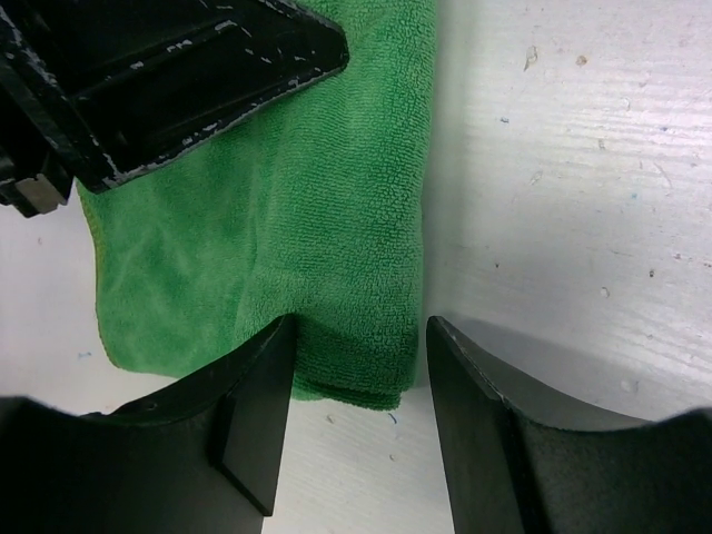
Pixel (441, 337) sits 12.4 cm from the camera.
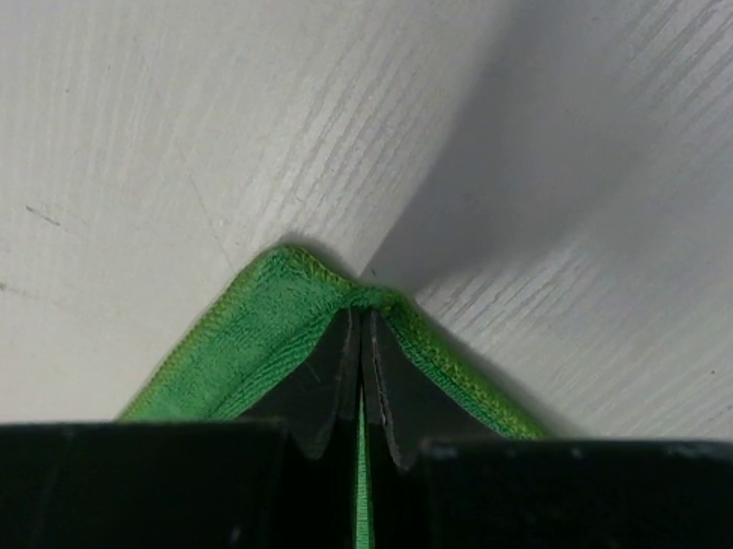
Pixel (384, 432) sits 7.6 cm from the camera.
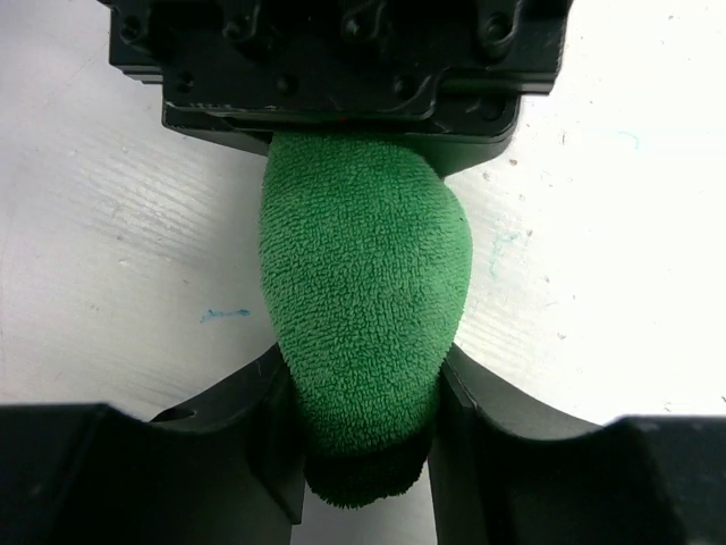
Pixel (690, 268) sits 20.3 cm from the camera.
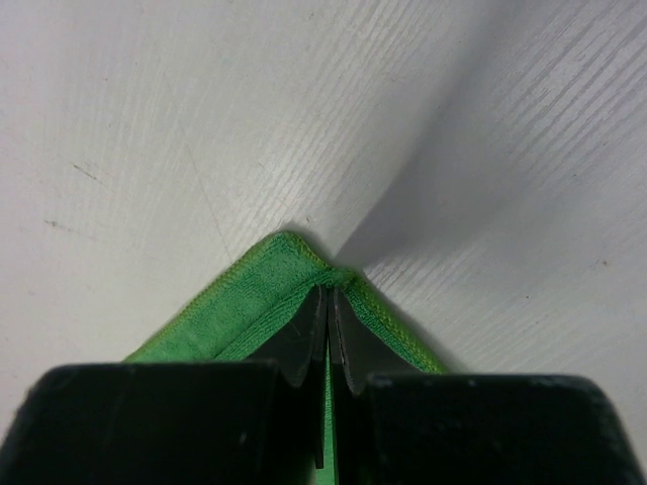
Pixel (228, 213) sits 15.4 cm from the camera.
